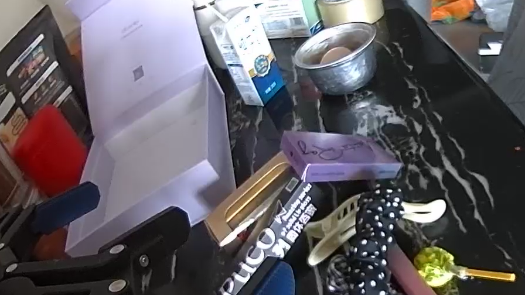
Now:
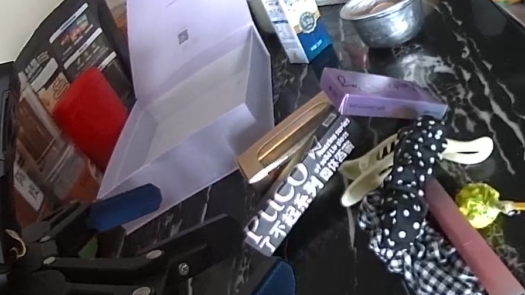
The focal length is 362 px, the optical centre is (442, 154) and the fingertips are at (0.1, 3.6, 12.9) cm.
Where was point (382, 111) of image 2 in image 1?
[342, 176]
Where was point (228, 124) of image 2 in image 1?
[193, 180]
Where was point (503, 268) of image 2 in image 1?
out of view
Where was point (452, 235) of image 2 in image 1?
out of view
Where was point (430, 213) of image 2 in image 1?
[393, 277]
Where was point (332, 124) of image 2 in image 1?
[295, 190]
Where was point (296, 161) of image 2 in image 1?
[263, 226]
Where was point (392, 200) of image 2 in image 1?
[359, 272]
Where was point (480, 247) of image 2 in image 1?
out of view
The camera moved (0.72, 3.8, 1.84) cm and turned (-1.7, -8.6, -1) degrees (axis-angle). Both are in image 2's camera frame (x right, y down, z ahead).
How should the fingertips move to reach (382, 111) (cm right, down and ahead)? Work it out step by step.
In image 1: (342, 176)
Lens distortion: small
Without the rotation = (342, 176) rotated by (1.7, 8.6, 1) degrees = (398, 164)
Parallax in y = 164 - 111 = 53 px
Pixels from centre = 164 - 154 = 10 px
Depth = (focal length · move down - pixels from centre · move ahead) / parallax = (362 · 3.8 - 10 · 1.84) / 53 = (1375.6 - 18.4) / 53 = 1357.2 / 53 = 25.6 cm
Right of the camera = (x - centre x) · depth / focal length = (382 - 442) · 25.6 / 362 = -4.2 cm
Down from the camera = (y - centre y) · depth / focal length = (111 - 154) · 25.6 / 362 = -3.0 cm
From the fingertips = (right, down, depth) - fingertips = (-4.2, -3.0, 25.6) - (0.1, 3.6, 12.9) = (-4.3, -6.6, 12.7) cm
Between the fingers? no
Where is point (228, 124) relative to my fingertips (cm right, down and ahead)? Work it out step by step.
In image 1: (193, 180)
Lens distortion: too large to triangulate
Depth by eye ≈ 28.3 cm
Right of the camera ≈ -19.2 cm
Down from the camera ≈ -2.7 cm
From the fingertips = (right, down, depth) - fingertips = (-19.2, -2.7, 28.3) - (0.1, 3.6, 12.9) = (-19.3, -6.3, 15.4) cm
Between the fingers? no
